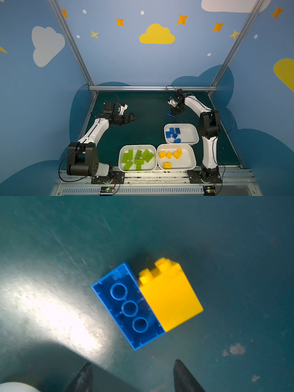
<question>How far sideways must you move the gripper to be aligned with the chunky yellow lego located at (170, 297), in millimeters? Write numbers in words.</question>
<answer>right: thirty millimetres</answer>
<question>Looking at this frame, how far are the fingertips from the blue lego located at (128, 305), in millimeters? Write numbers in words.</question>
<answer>forty-four millimetres</answer>
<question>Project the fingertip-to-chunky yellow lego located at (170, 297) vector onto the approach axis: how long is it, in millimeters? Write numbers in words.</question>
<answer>twenty-seven millimetres</answer>
